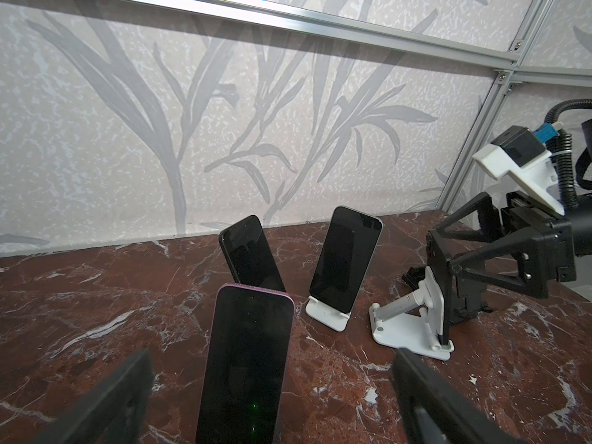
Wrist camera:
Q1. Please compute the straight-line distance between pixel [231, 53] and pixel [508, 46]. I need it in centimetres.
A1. 69.2 cm

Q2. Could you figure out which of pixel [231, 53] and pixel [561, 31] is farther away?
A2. Pixel [561, 31]

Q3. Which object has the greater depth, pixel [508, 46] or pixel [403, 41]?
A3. Pixel [508, 46]

